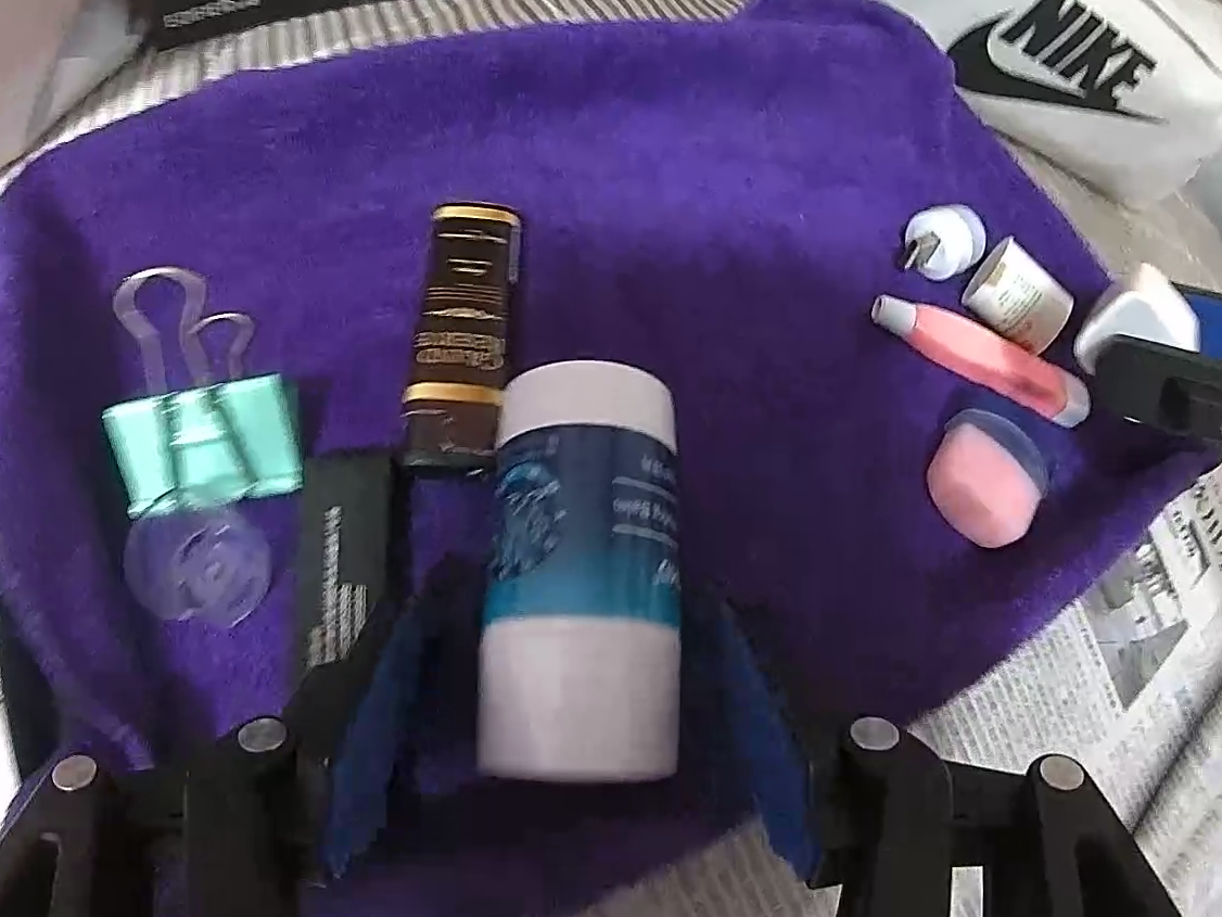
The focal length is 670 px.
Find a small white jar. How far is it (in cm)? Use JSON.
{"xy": [1018, 296], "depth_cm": 17.3}
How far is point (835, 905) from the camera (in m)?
0.12
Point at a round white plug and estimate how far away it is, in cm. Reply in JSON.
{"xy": [942, 242], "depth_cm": 18.5}
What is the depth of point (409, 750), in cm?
12.1
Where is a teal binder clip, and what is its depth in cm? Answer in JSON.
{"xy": [204, 437], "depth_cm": 12.8}
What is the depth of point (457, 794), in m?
0.12
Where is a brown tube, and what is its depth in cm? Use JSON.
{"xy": [465, 334], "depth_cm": 15.2}
